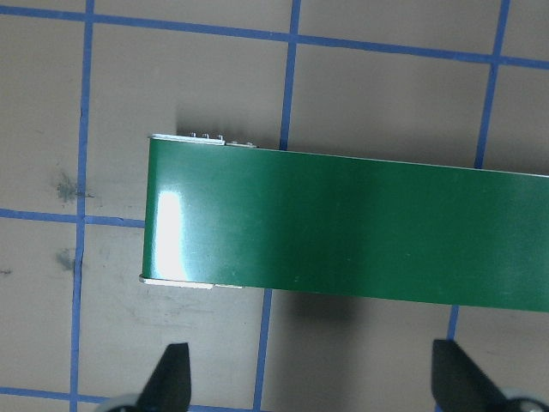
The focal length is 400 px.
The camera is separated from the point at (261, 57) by 0.475 metres.
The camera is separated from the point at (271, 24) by 0.471 metres.
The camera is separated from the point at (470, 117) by 0.486 metres.
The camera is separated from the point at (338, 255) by 0.430 metres.
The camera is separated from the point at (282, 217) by 0.426 metres.
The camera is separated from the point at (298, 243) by 0.429 metres.
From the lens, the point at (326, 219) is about 0.427 metres away.
